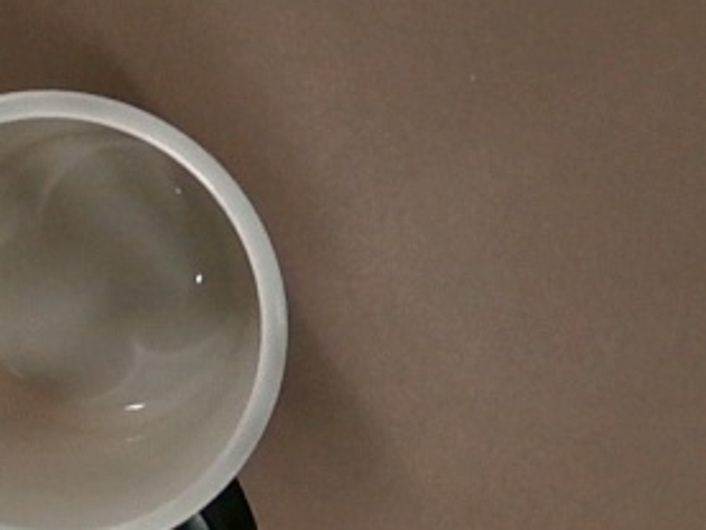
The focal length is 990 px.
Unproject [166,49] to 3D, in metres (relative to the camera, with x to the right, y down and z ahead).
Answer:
(-0.052, -0.060, 0.271)

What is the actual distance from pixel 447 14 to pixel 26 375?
156 millimetres

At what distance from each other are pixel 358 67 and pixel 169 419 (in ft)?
0.36

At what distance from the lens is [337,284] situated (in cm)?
28.3

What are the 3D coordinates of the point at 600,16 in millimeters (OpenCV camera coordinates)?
(67, -68, 285)

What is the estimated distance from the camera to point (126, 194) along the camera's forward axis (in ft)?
0.90

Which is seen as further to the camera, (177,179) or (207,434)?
(177,179)

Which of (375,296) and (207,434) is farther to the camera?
(375,296)

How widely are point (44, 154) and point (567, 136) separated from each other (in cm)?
14.6

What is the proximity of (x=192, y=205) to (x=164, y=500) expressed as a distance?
0.332 ft

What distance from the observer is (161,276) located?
277 millimetres

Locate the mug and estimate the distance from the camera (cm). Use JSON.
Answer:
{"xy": [57, 324], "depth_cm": 27.4}

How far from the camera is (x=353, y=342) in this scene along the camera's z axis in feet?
0.94

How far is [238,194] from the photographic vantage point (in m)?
0.20

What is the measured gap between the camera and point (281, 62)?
0.28 metres

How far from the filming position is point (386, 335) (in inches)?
11.25

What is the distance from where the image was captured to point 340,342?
0.28m
